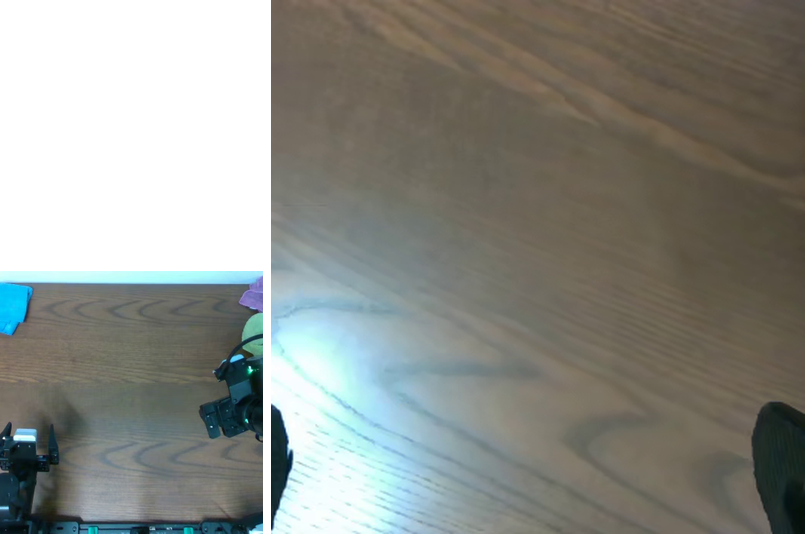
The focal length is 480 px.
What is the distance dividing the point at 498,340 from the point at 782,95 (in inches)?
10.69

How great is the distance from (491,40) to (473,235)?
0.473ft

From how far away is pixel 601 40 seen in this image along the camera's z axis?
35.4 cm

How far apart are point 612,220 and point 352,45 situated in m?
0.230

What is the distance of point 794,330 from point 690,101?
18.0 cm

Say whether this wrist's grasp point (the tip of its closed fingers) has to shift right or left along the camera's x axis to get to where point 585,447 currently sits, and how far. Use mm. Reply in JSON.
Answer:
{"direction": "right", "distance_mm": 39}

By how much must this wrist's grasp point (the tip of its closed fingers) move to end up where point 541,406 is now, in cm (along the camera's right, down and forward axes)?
(0.7, 6.4, 24.6)

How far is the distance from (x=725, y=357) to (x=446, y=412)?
0.201 m

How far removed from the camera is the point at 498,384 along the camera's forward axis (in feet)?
1.115

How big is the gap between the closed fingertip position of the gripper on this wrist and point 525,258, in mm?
253

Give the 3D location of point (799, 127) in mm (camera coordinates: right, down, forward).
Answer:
(189, -102, 356)

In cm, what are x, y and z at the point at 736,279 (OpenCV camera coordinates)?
(14.0, 0.9, 34.9)

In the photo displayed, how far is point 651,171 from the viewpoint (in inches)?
13.80

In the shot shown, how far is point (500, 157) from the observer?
0.347 m

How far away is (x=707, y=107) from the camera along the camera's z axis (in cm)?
35.4

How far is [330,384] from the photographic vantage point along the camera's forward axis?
335mm

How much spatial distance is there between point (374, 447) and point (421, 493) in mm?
47

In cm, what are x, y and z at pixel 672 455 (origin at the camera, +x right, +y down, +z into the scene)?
(9.4, 13.3, 34.2)

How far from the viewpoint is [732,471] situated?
0.343 meters

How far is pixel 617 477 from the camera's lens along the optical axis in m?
0.340

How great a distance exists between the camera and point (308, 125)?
0.342 meters

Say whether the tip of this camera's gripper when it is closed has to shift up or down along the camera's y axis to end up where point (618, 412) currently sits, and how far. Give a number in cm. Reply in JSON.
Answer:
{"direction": "down", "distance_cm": 6.8}
